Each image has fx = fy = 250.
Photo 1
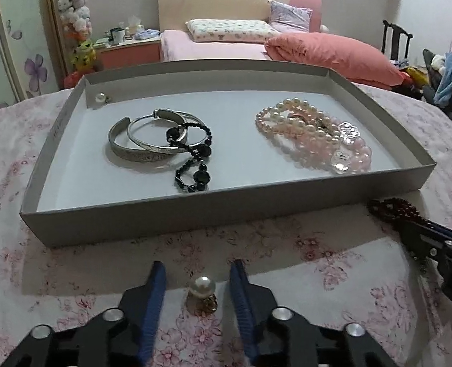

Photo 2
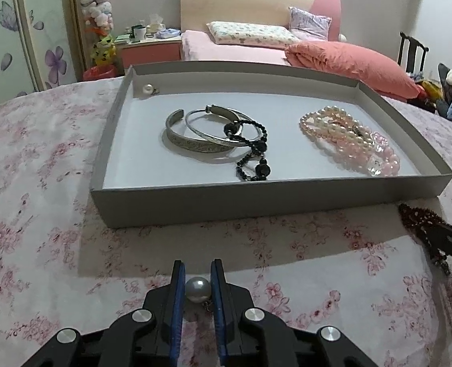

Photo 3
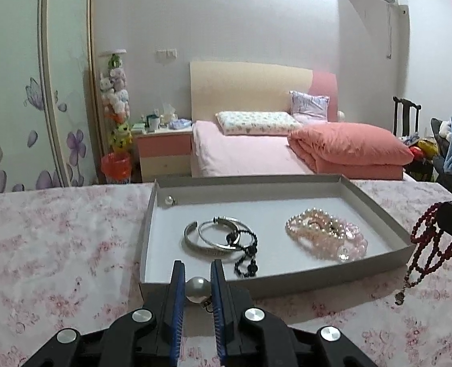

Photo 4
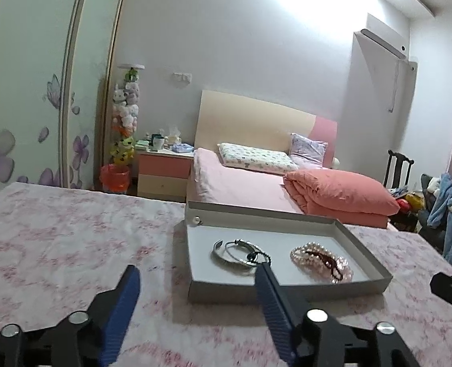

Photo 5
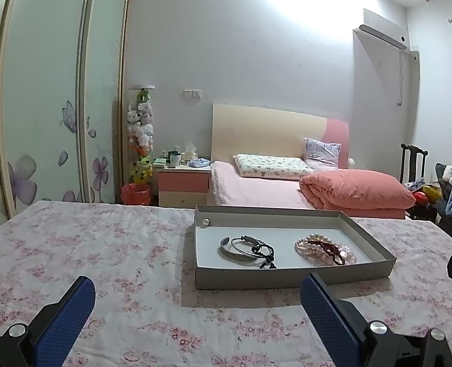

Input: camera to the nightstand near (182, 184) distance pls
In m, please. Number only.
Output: 2.11
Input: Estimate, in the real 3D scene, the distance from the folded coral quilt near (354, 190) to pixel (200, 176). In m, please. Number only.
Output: 1.26
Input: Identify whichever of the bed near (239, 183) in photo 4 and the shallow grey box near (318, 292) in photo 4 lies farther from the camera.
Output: bed
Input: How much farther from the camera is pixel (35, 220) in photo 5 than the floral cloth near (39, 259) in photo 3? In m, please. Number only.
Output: 0.17
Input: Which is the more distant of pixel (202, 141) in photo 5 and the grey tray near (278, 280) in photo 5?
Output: pixel (202, 141) in photo 5
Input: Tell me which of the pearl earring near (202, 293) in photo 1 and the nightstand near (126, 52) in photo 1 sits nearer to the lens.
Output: pearl earring
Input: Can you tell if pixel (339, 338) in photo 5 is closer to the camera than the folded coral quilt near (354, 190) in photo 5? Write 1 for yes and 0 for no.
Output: 1
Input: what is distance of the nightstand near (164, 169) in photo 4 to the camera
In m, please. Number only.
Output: 2.03
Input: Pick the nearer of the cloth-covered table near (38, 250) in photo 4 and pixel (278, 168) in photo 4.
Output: cloth-covered table near (38, 250) in photo 4
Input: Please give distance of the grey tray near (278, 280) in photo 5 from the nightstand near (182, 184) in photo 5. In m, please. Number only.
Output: 1.87
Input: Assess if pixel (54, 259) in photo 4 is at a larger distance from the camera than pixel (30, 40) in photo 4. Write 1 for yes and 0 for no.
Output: 0
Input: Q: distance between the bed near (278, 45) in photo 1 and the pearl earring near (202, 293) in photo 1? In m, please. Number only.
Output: 1.47
